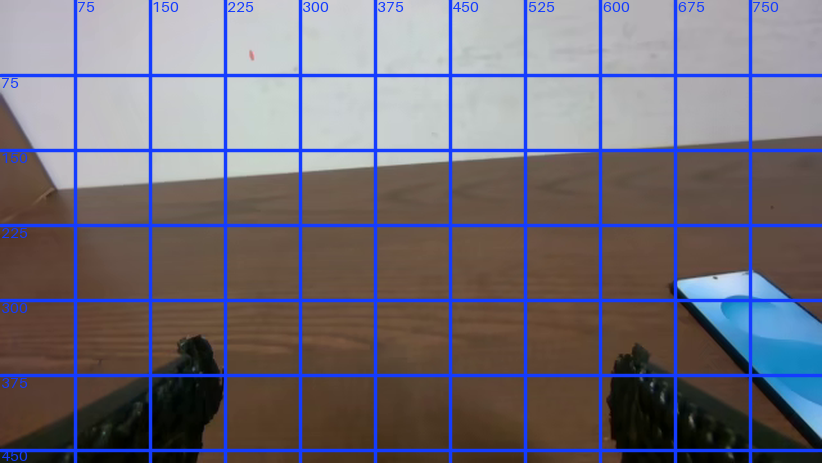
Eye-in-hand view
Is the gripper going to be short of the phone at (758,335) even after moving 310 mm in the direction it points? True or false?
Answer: False.
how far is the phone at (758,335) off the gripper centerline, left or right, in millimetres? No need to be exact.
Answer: right 248
